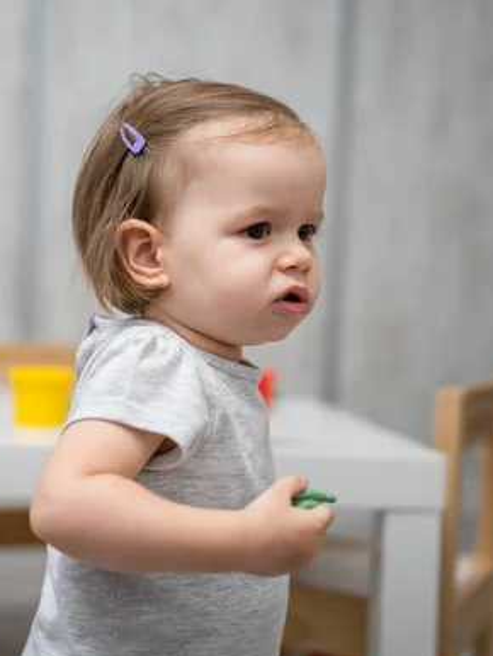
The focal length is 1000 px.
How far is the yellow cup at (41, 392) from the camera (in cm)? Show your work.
Edge pixels: (9, 379), (74, 379)
Physical size ≈ 7.5 cm
Size in the image = 74 - 9 = 65 px
Distance from the camera = focal length * physical size / size in the image = 1000 * 7.5 / 65 = 115.4 cm
